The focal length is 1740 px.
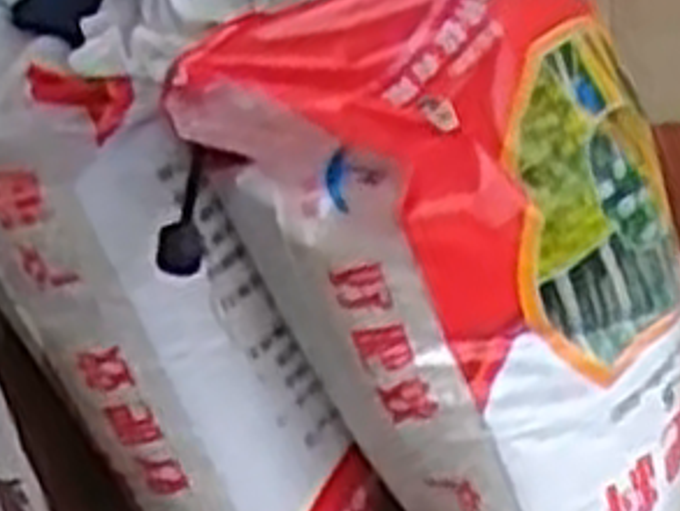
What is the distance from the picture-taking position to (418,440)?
1.362 metres

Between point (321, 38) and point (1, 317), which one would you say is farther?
point (1, 317)

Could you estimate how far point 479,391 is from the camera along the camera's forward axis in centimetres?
134.0

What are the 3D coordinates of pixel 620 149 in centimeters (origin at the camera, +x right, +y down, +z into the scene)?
(21.8, -8.2, 134.3)

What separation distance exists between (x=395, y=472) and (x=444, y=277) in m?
0.186

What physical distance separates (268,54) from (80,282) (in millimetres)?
258

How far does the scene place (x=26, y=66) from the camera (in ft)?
4.445

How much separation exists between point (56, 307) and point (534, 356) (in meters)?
0.379

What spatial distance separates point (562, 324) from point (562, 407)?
0.238 ft

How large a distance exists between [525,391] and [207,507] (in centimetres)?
29.3

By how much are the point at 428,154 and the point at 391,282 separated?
10.1 centimetres

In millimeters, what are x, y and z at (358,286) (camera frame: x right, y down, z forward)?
(14, 23, 1283)

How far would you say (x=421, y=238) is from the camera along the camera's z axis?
1.263 m

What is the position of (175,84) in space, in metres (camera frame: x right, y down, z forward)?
(-0.111, -0.115, 1.181)

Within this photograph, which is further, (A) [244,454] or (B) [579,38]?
(A) [244,454]

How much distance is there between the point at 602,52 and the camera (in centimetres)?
135.3

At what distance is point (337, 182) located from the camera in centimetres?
125.6

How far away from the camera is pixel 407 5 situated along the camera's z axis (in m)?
1.261

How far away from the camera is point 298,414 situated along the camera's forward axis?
1.453m

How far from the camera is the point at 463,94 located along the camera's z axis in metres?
1.296

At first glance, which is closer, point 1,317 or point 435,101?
point 435,101
